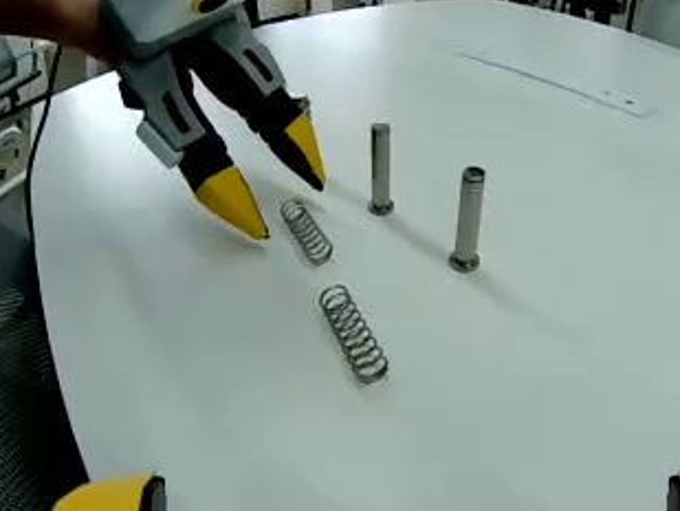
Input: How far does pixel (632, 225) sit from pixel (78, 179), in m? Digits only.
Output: 0.468
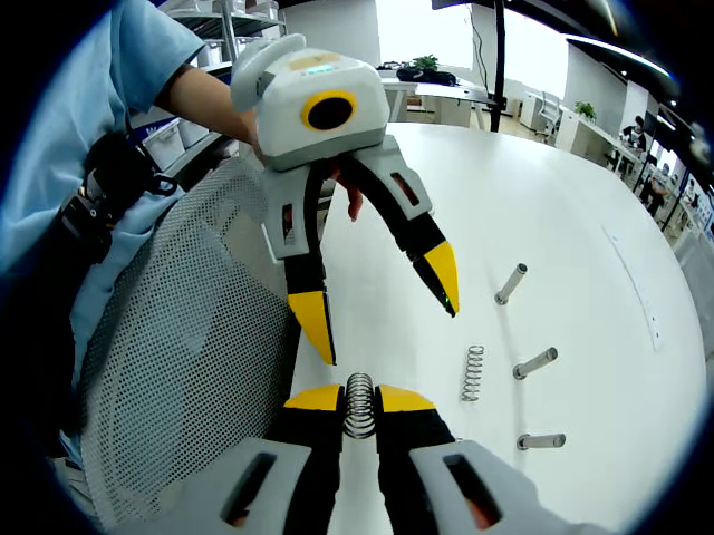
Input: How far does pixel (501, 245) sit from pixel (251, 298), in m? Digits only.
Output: 0.319
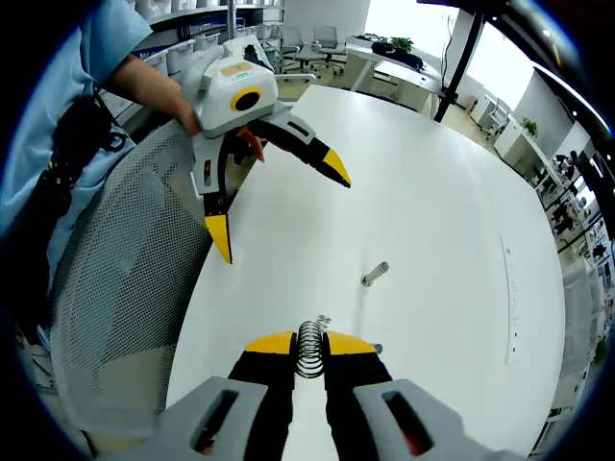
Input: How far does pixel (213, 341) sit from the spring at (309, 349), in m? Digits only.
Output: 0.166
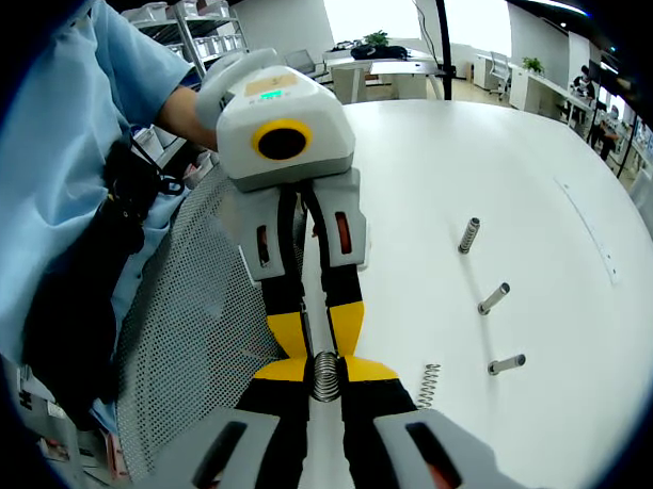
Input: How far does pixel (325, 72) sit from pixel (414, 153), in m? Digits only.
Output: 3.535
